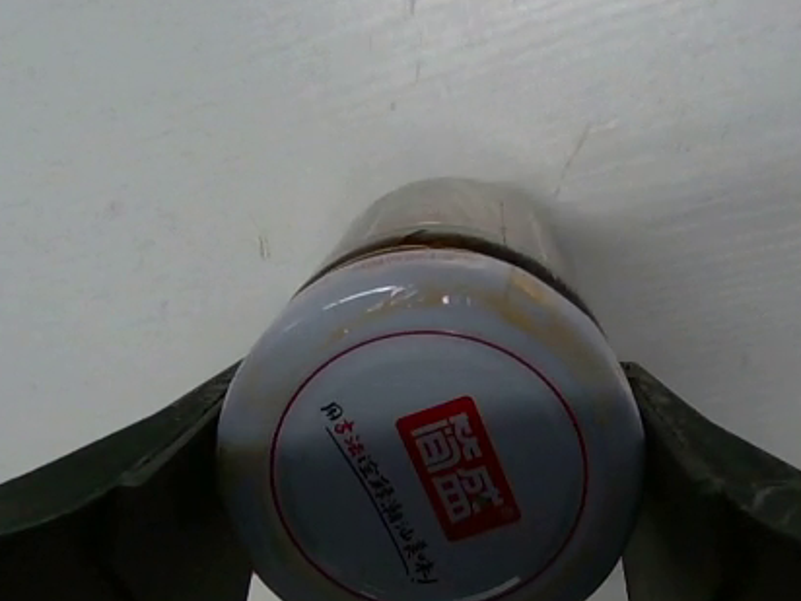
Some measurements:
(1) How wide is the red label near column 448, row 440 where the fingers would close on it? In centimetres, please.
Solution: approximately 1.1 cm
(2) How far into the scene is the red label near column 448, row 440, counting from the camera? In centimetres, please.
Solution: approximately 11.0 cm
